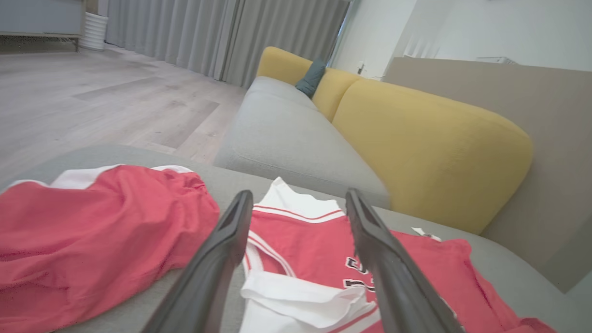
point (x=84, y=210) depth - 22.2 cm
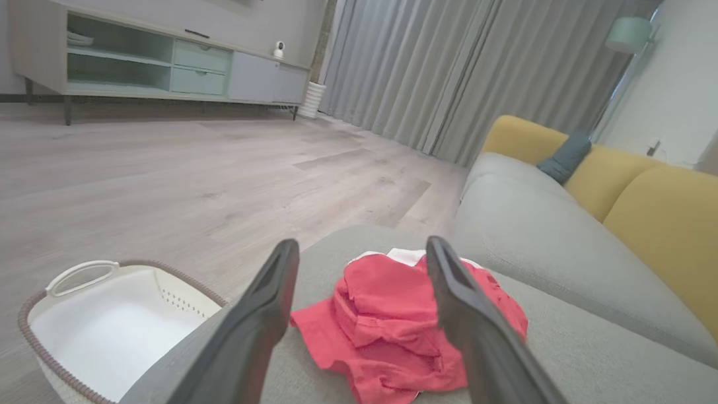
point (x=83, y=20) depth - 147.7 cm
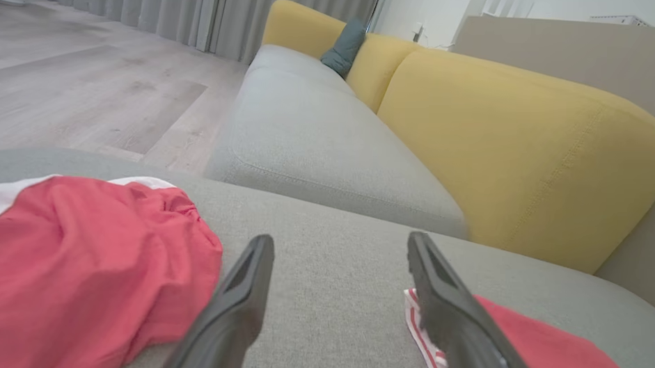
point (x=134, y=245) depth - 21.4 cm
